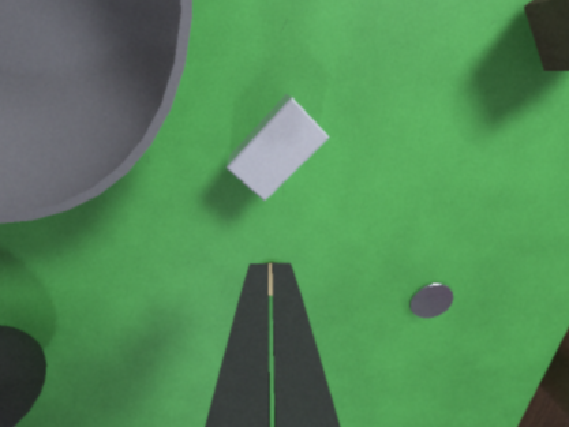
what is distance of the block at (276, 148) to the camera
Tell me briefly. Approximately 4.8 in.
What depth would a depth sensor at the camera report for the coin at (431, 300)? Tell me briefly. Around 7.4 in.
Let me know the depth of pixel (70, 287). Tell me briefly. Around 6.4 in.
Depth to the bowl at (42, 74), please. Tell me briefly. Maybe 4.6 in.
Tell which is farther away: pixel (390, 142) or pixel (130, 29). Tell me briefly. Pixel (390, 142) sits farther back.
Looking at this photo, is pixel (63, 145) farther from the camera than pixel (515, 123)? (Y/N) N
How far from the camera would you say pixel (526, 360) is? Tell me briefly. Estimated at 8.8 in.
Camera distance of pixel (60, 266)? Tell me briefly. About 6.2 in from the camera.
